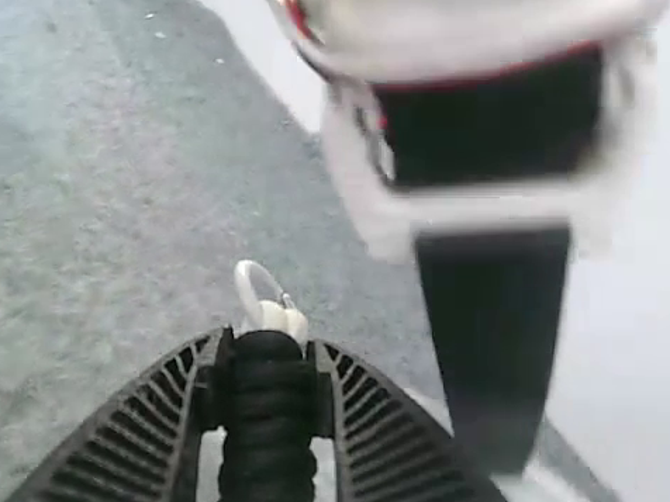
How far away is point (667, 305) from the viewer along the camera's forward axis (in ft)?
1.41

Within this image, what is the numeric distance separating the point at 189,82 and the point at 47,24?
0.14 m

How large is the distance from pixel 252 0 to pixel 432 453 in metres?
0.60

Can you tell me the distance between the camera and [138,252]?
41.5 cm

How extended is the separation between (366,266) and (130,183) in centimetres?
20.4

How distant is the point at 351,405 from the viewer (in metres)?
0.11

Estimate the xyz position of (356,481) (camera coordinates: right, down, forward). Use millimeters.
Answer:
(3, 31, 90)

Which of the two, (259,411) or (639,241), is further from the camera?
(639,241)

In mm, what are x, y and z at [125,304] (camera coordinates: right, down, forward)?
(-126, 32, 380)

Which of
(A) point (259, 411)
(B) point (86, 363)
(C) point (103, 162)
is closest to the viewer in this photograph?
(A) point (259, 411)

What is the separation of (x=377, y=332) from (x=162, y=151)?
224mm

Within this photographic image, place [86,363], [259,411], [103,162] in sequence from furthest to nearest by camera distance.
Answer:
[103,162], [86,363], [259,411]

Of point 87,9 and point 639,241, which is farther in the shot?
point 87,9

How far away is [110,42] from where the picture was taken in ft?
1.90

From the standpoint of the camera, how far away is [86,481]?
8.5 cm

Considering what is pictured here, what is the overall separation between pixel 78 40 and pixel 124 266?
0.27 m

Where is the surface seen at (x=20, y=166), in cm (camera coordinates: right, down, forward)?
(-21.0, -5.6, 41.1)

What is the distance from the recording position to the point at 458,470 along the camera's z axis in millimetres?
91

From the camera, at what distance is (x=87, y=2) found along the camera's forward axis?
60.9 centimetres

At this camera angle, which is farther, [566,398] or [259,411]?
[566,398]

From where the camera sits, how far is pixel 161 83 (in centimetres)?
57.5

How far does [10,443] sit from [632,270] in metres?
0.38

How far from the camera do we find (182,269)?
42.4 cm
